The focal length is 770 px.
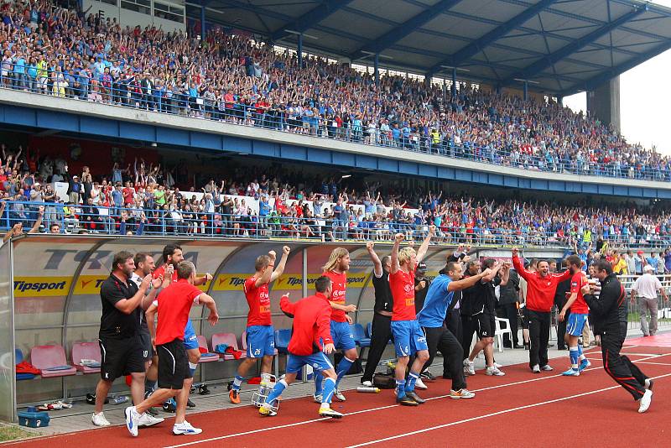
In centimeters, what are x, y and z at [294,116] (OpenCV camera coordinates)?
(-166, -440, 3158)

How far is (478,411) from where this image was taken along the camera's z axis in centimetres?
1083

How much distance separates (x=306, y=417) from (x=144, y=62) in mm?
19292

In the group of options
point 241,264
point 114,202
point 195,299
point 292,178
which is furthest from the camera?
point 292,178

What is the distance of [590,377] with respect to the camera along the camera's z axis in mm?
14414

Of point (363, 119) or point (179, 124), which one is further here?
point (363, 119)

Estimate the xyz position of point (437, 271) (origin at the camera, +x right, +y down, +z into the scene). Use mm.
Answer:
(2406, 1119, 18281)

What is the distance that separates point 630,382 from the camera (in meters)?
10.9

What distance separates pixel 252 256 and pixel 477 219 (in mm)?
25317

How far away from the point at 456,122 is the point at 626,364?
3195 centimetres

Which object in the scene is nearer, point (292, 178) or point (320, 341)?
point (320, 341)

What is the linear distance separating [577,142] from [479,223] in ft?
53.1

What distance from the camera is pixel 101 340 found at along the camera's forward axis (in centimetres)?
988

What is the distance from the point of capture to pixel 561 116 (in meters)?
52.4

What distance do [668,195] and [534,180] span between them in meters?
13.2

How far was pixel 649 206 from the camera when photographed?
179 ft

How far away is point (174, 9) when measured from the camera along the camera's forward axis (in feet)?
109

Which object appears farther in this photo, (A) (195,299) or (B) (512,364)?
(B) (512,364)

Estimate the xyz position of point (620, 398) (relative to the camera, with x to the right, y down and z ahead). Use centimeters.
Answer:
(441, 270, 1199)

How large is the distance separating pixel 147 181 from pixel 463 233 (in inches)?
588

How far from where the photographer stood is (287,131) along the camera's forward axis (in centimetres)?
3108

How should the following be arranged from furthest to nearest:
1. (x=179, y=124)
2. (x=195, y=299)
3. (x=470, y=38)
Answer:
(x=470, y=38), (x=179, y=124), (x=195, y=299)

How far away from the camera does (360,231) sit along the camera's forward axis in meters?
29.4
